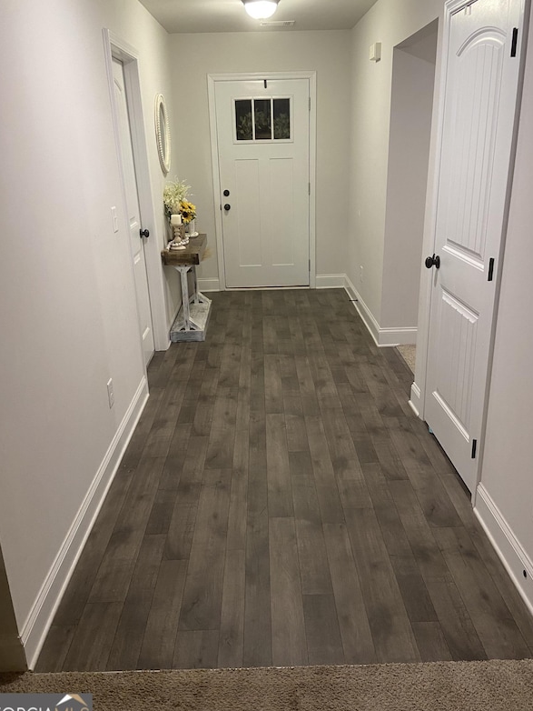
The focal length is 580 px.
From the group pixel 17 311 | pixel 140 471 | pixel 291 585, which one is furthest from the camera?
pixel 140 471

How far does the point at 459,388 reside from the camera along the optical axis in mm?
2741

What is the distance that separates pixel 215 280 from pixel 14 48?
171 inches

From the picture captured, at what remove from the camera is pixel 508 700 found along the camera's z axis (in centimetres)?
169

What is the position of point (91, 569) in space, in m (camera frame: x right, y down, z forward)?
(-0.69, 0.84, 2.28)

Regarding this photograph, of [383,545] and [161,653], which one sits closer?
[161,653]

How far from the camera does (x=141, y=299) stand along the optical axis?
421 centimetres

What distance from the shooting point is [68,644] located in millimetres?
1939

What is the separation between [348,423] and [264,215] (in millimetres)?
3248

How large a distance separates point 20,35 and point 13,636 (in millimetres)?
1960

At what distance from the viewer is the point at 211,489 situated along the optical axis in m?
2.77

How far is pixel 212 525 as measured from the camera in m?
2.51

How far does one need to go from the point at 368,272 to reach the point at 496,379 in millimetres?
2862

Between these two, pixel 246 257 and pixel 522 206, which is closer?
pixel 522 206

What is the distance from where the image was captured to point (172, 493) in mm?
2758

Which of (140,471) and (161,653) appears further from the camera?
(140,471)

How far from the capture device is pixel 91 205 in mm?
2712

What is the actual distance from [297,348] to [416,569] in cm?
250

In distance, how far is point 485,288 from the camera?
236 cm

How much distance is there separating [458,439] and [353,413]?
31.3 inches

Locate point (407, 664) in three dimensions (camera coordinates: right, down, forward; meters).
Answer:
(0.44, 0.96, 1.82)

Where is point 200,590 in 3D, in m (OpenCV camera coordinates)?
(-0.25, 0.87, 2.15)

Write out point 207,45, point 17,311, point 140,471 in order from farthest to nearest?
point 207,45, point 140,471, point 17,311
